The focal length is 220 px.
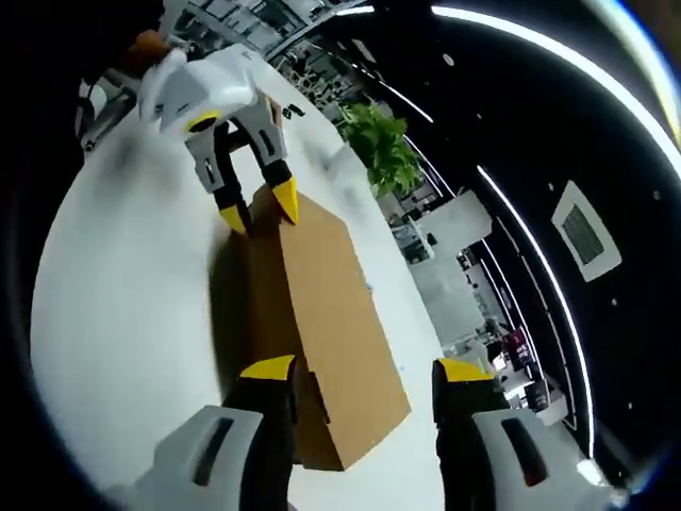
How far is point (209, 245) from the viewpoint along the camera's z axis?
0.22m

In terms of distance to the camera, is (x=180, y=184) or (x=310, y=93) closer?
(x=180, y=184)

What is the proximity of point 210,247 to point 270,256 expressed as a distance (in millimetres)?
95

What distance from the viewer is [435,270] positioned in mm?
1159

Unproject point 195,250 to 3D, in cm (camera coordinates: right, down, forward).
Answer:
(-17.9, -1.2, 20.3)

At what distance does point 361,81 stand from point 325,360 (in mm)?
6582

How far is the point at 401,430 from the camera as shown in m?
0.34

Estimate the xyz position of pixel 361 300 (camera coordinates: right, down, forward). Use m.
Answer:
(0.006, 0.049, 0.274)

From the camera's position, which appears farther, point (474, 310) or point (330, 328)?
point (474, 310)

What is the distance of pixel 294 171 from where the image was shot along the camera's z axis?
52.7 centimetres

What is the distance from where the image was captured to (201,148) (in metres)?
0.15

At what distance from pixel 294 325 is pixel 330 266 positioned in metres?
0.10

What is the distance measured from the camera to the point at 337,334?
0.640 feet

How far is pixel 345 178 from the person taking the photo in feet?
2.47

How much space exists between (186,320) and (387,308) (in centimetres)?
50.7

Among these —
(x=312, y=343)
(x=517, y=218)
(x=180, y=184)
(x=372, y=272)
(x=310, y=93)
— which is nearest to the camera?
(x=312, y=343)

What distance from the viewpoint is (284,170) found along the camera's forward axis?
0.638 feet

